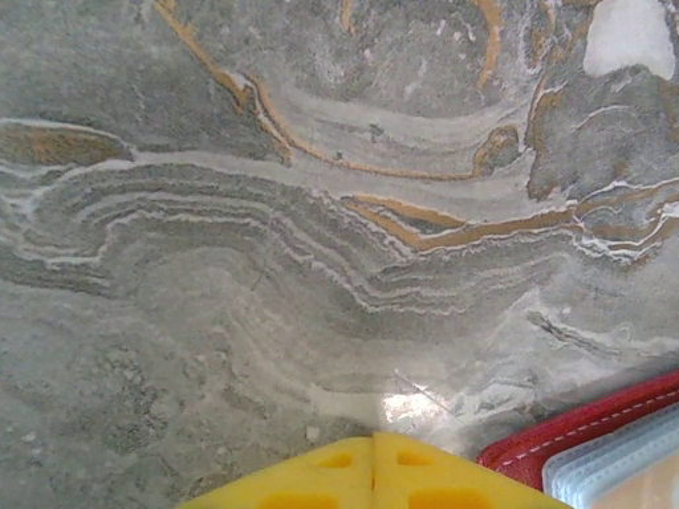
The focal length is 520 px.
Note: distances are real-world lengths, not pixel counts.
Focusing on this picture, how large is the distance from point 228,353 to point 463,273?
0.135ft

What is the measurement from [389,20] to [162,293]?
52mm

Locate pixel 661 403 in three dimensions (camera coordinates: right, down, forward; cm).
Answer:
(7.0, 3.2, 10.8)

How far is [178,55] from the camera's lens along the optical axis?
0.069 m

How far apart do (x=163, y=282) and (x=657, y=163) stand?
92 mm

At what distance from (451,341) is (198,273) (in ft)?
0.148

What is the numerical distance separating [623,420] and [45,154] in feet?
0.375

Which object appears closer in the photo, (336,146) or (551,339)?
(336,146)

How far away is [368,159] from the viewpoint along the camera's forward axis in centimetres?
8.0

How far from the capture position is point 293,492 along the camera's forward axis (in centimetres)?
6.9

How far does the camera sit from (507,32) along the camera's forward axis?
0.083 m

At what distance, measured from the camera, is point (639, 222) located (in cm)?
10.0

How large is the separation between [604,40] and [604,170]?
0.89 inches

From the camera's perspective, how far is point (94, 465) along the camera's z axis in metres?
0.077

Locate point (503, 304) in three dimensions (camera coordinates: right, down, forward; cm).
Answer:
(3.0, 0.9, 9.4)

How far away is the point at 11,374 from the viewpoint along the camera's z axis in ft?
0.233

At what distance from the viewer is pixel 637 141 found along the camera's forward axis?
0.313 ft

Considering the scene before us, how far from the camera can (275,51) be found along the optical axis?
0.239 ft

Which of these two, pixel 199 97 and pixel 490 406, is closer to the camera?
pixel 199 97

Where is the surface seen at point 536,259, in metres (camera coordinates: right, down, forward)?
(0.036, 0.001, 0.094)
